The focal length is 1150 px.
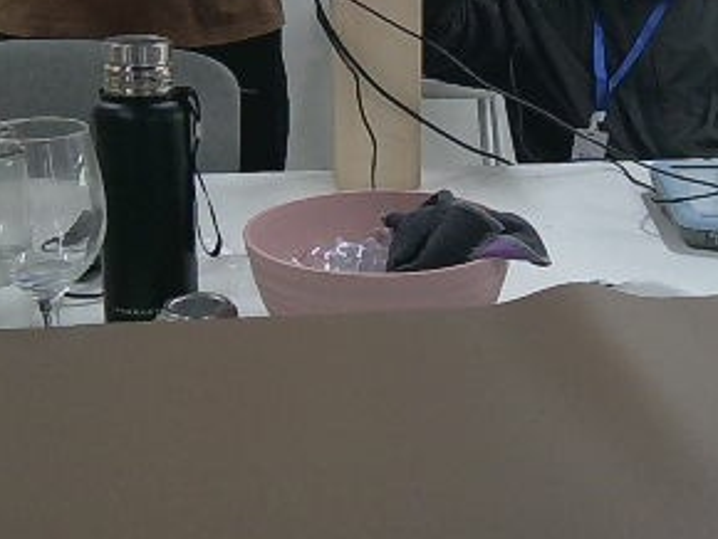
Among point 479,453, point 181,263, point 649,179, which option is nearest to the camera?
point 479,453

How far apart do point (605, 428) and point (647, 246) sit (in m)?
0.587

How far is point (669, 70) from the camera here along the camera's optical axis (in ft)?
5.404

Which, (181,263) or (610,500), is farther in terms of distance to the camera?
(181,263)

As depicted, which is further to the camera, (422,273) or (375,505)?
(422,273)

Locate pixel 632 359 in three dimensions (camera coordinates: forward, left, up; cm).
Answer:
(60.2, -14.4, -4.8)

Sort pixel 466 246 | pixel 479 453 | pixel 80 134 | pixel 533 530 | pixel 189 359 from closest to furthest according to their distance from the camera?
pixel 533 530 < pixel 479 453 < pixel 189 359 < pixel 80 134 < pixel 466 246

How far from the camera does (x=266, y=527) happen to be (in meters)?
0.466

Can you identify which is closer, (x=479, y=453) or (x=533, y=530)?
(x=533, y=530)

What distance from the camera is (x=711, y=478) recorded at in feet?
1.614

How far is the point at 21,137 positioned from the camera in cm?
71.7

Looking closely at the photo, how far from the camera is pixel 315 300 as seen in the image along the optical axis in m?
0.762

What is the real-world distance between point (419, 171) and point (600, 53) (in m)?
0.497

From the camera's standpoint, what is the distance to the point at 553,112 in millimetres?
1612

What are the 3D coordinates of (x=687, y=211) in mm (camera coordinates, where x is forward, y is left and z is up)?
(1111, -323, 57)

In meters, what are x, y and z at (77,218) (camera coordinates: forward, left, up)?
(0.726, 0.172, 0.032)

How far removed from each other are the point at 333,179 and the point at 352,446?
810 millimetres

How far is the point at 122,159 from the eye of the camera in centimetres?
84.1

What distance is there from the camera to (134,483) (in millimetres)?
501

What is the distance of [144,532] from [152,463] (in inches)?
2.14

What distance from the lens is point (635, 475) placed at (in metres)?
0.494

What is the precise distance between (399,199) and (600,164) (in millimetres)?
523

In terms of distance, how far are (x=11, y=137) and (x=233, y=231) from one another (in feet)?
1.456
